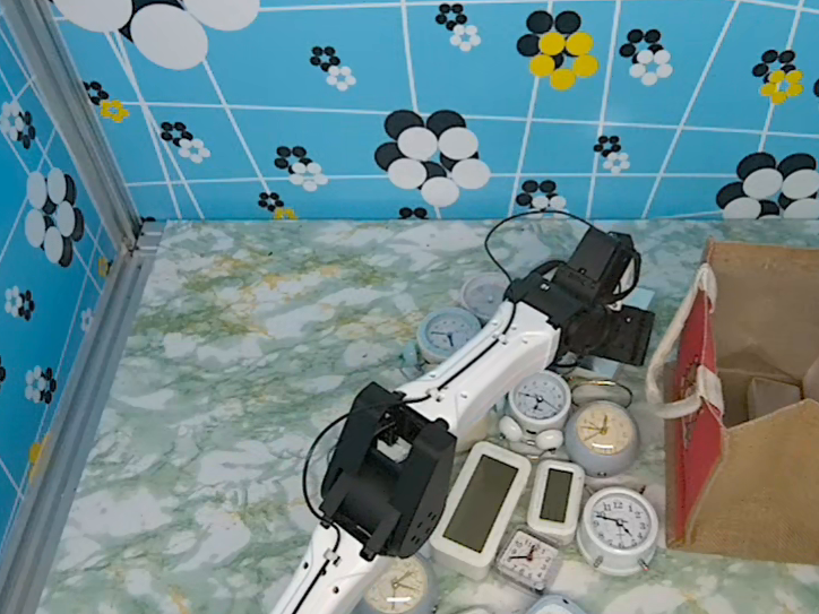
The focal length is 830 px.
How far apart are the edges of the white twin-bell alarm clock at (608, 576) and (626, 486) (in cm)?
9.6
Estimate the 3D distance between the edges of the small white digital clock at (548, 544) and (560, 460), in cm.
9.4
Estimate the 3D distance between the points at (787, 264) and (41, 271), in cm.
90.9
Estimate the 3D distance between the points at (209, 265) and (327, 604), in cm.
64.9
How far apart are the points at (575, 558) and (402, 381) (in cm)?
30.5
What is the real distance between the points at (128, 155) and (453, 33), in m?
0.49
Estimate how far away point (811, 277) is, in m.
0.91
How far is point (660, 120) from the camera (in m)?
1.12
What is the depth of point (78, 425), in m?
1.05
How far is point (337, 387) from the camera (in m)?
1.06
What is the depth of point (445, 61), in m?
1.06
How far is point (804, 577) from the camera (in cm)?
89.5
